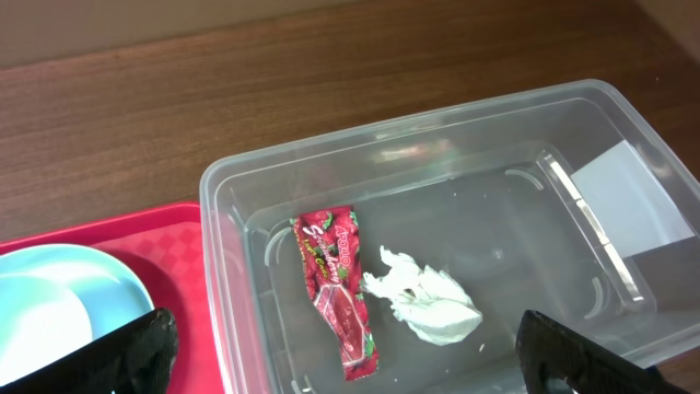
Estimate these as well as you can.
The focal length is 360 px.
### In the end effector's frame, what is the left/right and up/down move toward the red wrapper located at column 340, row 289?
left by 0.6 cm, then down by 11.2 cm

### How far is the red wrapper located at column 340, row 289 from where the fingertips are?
18.9 cm

